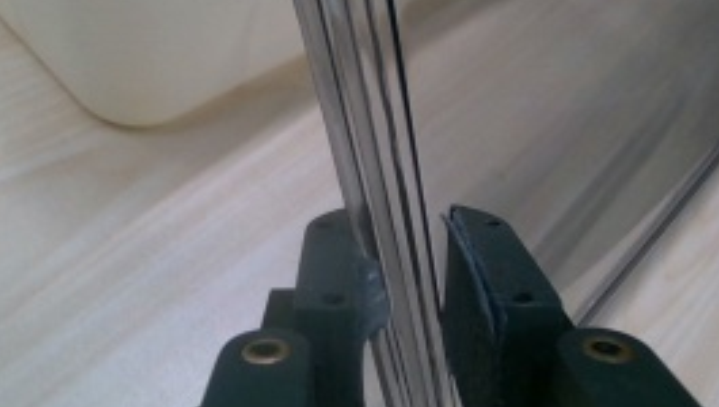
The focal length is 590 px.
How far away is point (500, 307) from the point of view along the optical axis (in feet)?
0.25

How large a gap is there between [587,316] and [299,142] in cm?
13.2

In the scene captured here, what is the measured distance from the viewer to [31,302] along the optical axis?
0.585 feet

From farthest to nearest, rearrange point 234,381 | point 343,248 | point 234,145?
point 234,145 > point 343,248 > point 234,381

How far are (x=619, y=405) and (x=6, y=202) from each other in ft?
0.65

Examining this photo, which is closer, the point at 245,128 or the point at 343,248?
the point at 343,248

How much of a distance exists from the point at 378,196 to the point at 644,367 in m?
0.04

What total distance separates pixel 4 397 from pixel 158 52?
0.372 ft

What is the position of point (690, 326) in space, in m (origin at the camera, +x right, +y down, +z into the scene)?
(0.134, 0.050, 0.238)

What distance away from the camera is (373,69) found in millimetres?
73

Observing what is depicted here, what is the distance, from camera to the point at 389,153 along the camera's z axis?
78 millimetres

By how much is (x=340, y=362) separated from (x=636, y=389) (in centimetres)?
3.4

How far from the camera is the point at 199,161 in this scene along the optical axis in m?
0.22

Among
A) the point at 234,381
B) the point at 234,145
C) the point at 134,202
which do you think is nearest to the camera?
the point at 234,381

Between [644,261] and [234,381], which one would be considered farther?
[644,261]

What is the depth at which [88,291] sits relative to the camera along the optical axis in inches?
7.27

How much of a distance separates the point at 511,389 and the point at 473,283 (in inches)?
0.67

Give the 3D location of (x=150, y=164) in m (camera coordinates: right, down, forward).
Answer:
(-0.077, -0.014, 0.217)

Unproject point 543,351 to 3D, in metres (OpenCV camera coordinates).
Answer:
(0.024, 0.019, 0.076)

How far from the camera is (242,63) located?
0.23 meters

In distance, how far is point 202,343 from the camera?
18.5 cm

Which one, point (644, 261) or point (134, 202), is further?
point (644, 261)

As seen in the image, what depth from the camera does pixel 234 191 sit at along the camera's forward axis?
22.0cm
